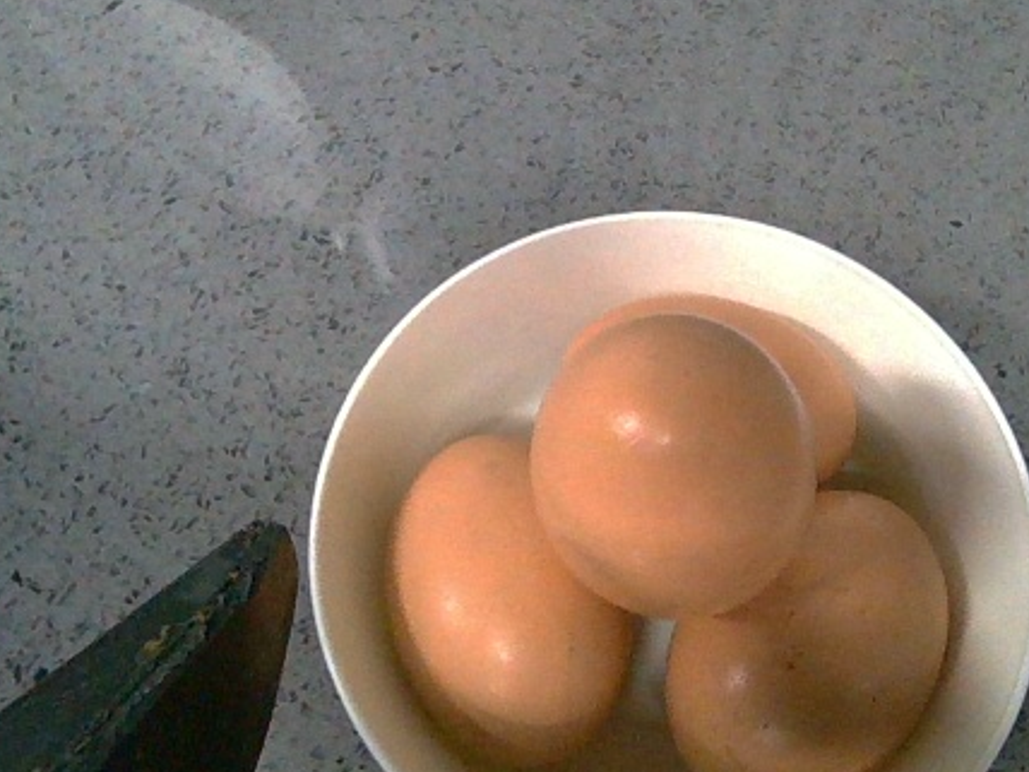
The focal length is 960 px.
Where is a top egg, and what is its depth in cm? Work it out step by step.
Position in the image: (674, 462)
Endpoints: (662, 313), (683, 613)
Apparent span = √((683 − 662)² + (613 − 313)²) = 301 px
True span ≈ 4.1 cm
Depth = focal length × true span ÷ apparent span = 960 × 4.1 ÷ 301 = 13.1 cm
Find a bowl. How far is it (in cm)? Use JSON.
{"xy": [443, 340], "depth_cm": 17.4}
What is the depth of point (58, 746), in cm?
6.7
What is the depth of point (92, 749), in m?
0.067
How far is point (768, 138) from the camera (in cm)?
25.3
